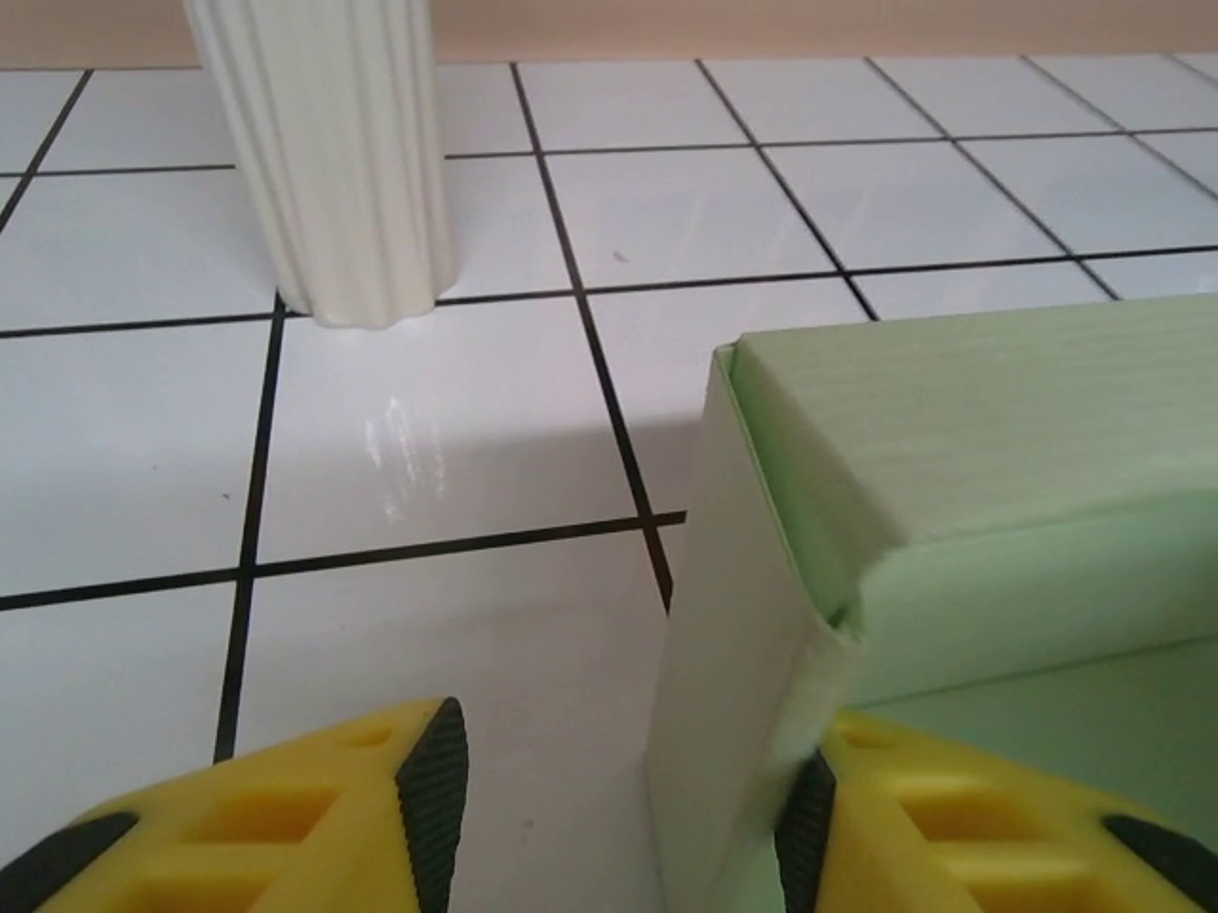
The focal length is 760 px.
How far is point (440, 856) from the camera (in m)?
0.086
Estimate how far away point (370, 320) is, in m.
0.239
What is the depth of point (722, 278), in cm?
27.2
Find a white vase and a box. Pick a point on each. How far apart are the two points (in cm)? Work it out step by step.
White vase: at (333, 155), depth ~ 19.7 cm
Box: at (916, 497), depth ~ 6.5 cm
Offset across the image ~ 12.9 cm
Depth offset = 19.7 - 6.5 = 13.2 cm
Straight-line distance = sqrt(offset across the image**2 + depth offset**2) = sqrt(12.9**2 + 13.2**2) = 18.5 cm
